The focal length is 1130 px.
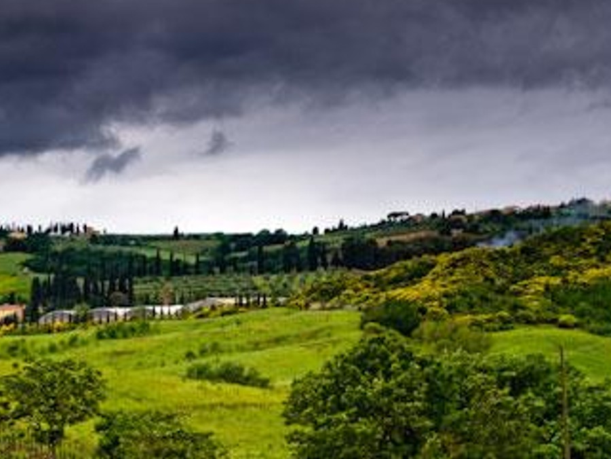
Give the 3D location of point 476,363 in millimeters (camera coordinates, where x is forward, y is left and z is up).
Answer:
(67273, -10162, -7969)

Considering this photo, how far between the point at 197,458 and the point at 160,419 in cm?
293

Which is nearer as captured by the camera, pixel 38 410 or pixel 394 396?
pixel 394 396

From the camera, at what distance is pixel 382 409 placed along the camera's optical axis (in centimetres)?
5395

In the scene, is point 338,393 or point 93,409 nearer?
point 338,393

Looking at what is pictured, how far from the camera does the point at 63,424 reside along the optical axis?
68807 millimetres

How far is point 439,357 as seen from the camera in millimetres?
70717

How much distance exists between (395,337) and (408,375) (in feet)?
41.0

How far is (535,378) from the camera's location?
7625 cm

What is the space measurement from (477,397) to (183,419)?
16809 millimetres

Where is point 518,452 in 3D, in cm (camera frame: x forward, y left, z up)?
(5571, -1049, -1098)

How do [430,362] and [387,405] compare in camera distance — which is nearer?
[387,405]

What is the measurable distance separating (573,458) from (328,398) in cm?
1988

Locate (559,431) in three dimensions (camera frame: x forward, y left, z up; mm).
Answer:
(69314, -15585, -12369)

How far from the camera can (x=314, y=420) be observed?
58998 millimetres

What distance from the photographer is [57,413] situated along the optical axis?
68.3 m

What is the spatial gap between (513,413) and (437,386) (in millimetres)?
6196

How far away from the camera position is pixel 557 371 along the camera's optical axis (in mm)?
78119

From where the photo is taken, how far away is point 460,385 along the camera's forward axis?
61.8 m

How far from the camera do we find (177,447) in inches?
2030

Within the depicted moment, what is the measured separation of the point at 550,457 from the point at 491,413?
40.0 feet
